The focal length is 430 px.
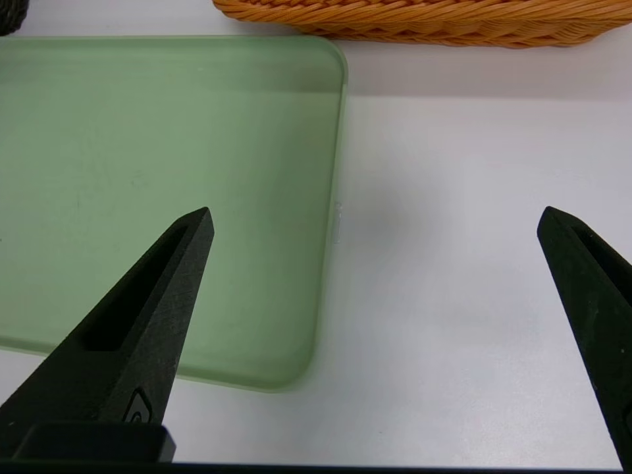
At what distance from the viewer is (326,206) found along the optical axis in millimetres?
321

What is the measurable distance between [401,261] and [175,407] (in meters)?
0.201

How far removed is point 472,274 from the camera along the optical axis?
29.2cm

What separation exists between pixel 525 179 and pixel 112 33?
37.0 centimetres

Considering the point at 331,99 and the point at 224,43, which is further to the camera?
the point at 224,43

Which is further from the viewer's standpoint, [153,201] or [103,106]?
[103,106]

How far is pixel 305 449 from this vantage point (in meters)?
0.298

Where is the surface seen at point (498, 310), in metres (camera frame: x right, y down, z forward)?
(0.125, 0.050, 0.285)

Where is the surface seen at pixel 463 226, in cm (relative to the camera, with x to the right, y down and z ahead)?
(10.5, -0.8, 29.8)

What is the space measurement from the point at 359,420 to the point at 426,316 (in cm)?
8.6

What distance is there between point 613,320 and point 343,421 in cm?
24.8

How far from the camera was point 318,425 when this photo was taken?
0.981ft

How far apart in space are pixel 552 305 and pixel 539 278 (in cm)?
1.9

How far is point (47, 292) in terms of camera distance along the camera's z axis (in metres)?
0.362

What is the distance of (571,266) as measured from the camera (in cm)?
9.4

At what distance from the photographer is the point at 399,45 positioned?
32.9 centimetres

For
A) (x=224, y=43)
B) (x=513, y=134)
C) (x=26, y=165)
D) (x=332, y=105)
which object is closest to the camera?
(x=513, y=134)

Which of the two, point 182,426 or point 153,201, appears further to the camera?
point 153,201

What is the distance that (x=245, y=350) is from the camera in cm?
31.8

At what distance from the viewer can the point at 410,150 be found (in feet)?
1.033

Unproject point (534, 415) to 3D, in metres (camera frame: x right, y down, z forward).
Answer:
(0.143, 0.117, 0.270)

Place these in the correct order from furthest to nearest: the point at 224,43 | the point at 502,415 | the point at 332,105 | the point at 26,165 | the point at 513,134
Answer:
the point at 26,165 → the point at 224,43 → the point at 332,105 → the point at 513,134 → the point at 502,415

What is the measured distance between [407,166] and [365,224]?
5.3 centimetres
